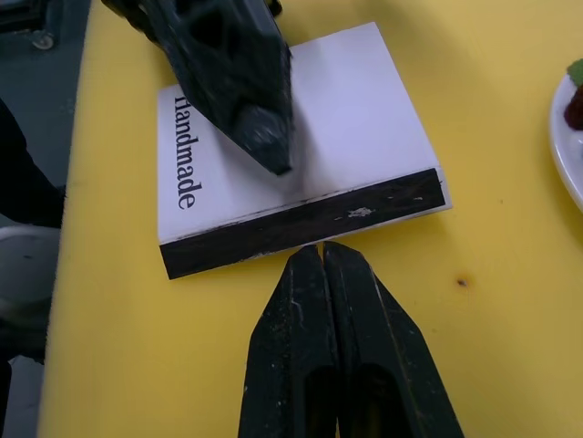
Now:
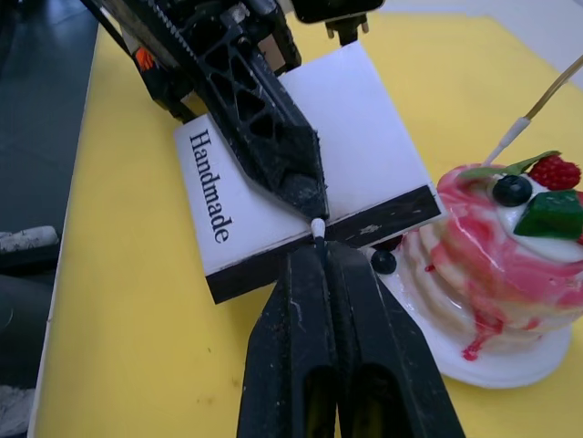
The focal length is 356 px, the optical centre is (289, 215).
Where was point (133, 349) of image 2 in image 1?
[186, 332]
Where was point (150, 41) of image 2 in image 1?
out of view
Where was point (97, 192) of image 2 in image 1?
[121, 103]
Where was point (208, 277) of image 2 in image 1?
moved
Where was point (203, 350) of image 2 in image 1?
hidden
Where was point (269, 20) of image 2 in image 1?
moved
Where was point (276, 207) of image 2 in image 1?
moved
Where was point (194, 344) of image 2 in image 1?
hidden
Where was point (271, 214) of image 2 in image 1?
moved
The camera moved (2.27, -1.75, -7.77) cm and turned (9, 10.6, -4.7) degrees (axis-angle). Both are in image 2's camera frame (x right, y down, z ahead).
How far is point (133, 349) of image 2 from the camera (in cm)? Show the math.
In image 1: (186, 332)
Lens distortion: small
With the camera's turn undone = (186, 332) rotated by (-9, -10.6, 4.7) degrees = (86, 397)
Disparity in y = 397 − 349 = 48 px
Pixels from centre = 397 − 215 = 182 px
Depth = (focal length × move down − pixels from centre × move ahead) / disparity = (356 × (-1.75) − 182 × (-7.77)) / 48 = (-623 − (-1414.14)) / 48 = 791.14 / 48 = 16.5 cm
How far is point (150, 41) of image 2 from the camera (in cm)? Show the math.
In image 1: out of view, so can't triangulate
Depth ≈ 13.0 cm
